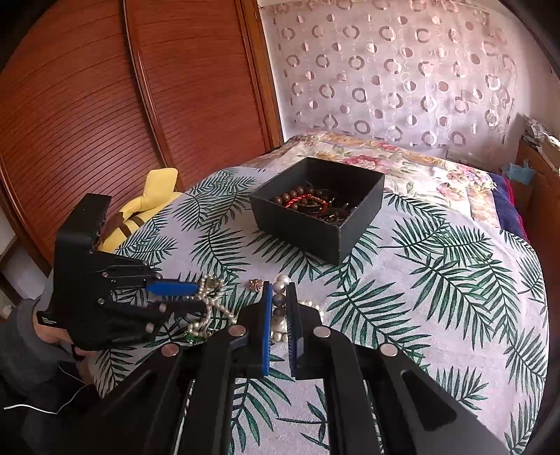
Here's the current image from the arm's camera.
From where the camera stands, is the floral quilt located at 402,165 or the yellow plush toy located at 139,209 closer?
The yellow plush toy.
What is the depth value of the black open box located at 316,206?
27.8 centimetres.
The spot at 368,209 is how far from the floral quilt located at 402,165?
100.7 centimetres.
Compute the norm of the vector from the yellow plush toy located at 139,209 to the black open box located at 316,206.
59.0 centimetres.
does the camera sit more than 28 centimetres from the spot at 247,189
Yes.
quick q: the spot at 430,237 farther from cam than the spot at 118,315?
Yes.
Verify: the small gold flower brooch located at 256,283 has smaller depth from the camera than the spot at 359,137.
Yes.
